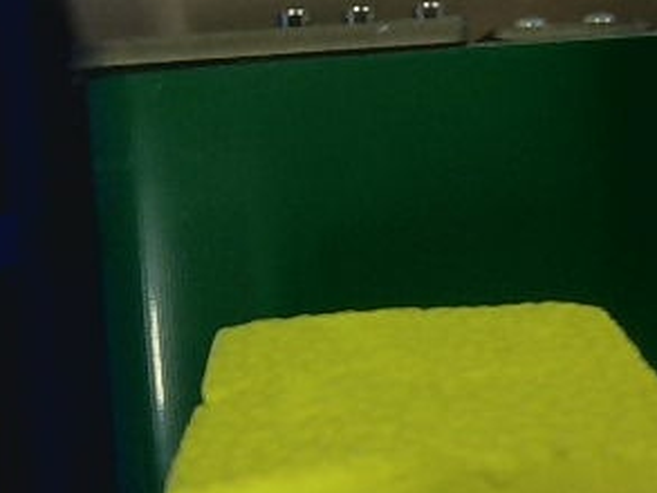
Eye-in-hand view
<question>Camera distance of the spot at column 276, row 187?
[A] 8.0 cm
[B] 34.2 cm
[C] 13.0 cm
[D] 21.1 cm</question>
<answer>D</answer>
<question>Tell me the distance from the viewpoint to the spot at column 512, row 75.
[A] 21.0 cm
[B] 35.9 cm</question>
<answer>A</answer>
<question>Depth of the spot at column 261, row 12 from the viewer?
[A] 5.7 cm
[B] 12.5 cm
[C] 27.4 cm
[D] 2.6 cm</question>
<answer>C</answer>
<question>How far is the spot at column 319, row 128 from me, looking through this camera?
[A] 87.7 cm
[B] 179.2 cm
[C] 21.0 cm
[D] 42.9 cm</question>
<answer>C</answer>
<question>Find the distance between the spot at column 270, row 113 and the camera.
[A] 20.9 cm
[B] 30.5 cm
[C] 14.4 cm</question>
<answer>A</answer>
